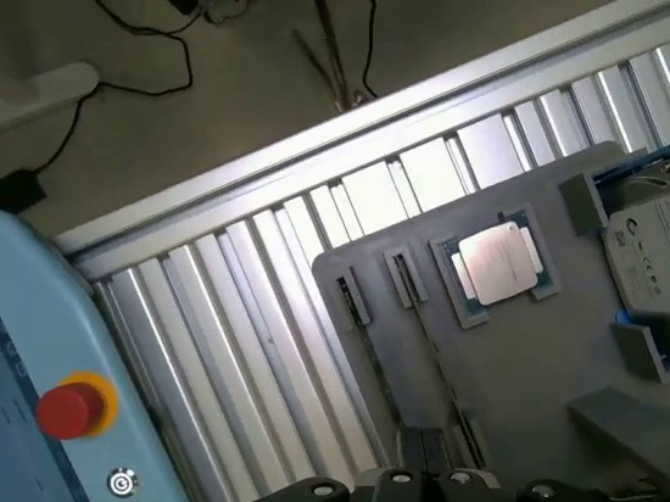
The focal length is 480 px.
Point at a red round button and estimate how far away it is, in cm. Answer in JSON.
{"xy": [71, 408], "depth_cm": 24.9}
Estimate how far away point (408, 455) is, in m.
0.13
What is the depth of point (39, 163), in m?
1.16
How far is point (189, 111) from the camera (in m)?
1.15
